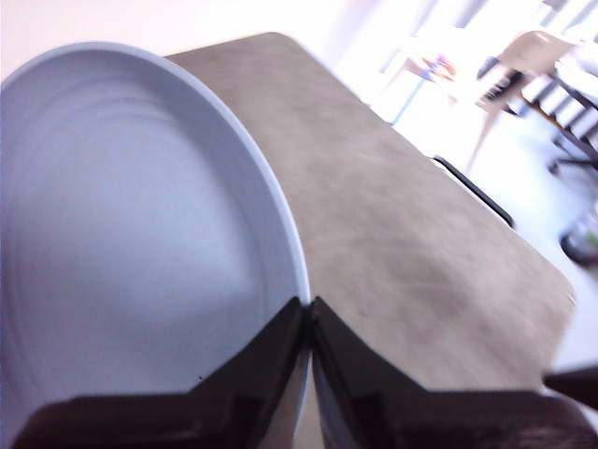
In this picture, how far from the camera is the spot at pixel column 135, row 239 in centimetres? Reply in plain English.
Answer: The spot at pixel column 135, row 239 sits 17.3 cm from the camera.
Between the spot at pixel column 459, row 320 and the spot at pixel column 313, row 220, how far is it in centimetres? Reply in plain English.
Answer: Measured in 3D, the distance from the spot at pixel column 313, row 220 to the spot at pixel column 459, row 320 is 25.2 cm.
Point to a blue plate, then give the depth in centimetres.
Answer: column 122, row 235, 17.5 cm
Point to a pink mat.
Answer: There isn't a pink mat in this view.
